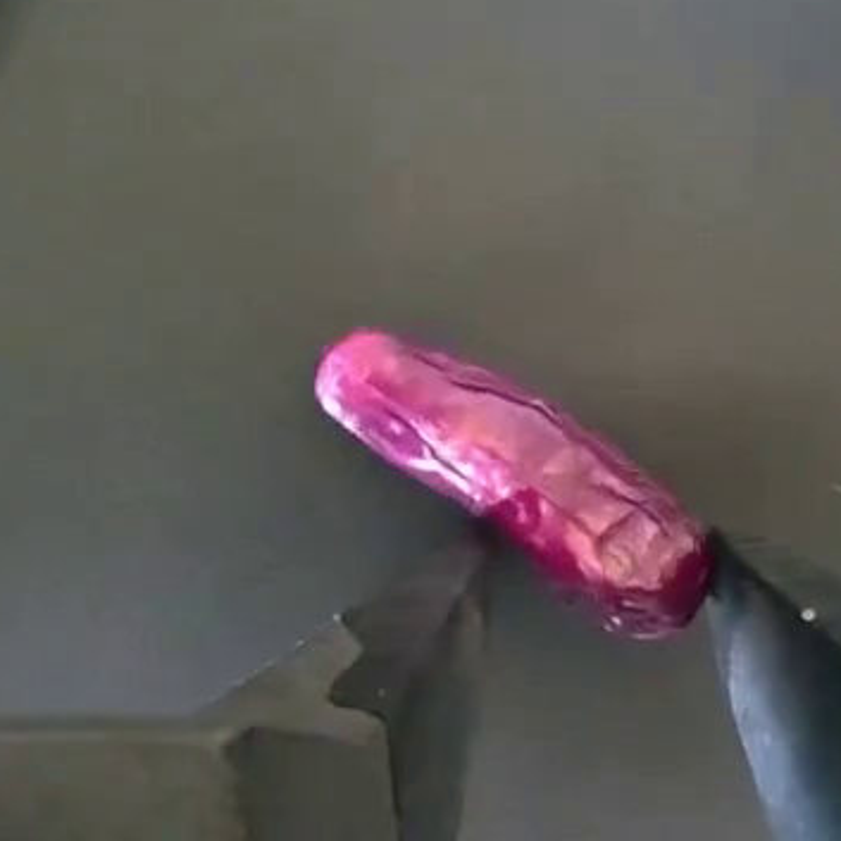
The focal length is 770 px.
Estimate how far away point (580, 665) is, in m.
0.11
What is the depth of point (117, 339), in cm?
9.7
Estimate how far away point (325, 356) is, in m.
0.10
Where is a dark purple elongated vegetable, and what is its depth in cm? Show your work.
Pixel: (503, 461)
Endpoints: (344, 336), (702, 606)
Apparent size = √((702 - 344)² + (606 - 336)²) = 448 px
Real size ≈ 5.7 cm
Depth = focal length × real size / apparent size = 770 × 5.7 / 448 = 9.8 cm
